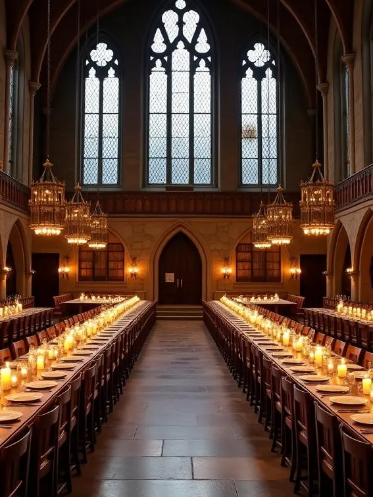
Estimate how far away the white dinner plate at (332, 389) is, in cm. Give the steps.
Edge pixels: (315, 388), (349, 390)
True size ≈ 32.9 cm
Size in the image = √((349 − 315)² + (390 − 388)²) = 34 px
Focal length ≈ 570 px
Depth = focal length × true size ÷ size in the image = 570 × 32.9 ÷ 34 = 551.6 cm
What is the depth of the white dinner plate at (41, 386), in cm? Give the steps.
Edge pixels: (25, 385), (57, 386)
True size ≈ 31.1 cm
Size in the image = √((57 − 25)² + (386 − 385)²) = 32 px
Depth = focal length × true size ÷ size in the image = 570 × 31.1 ÷ 32 = 554.0 cm
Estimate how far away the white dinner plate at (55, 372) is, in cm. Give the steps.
Edge pixels: (41, 373), (67, 375)
True size ≈ 28.1 cm
Size in the image = √((67 − 41)² + (375 − 373)²) = 26 px
Depth = focal length × true size ÷ size in the image = 570 × 28.1 ÷ 26 = 616.0 cm
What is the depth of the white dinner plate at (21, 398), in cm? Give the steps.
Edge pixels: (5, 397), (41, 397)
True size ≈ 32.0 cm
Size in the image = 41 − 5 = 36 px
Depth = focal length × true size ÷ size in the image = 570 × 32.0 ÷ 36 = 506.7 cm
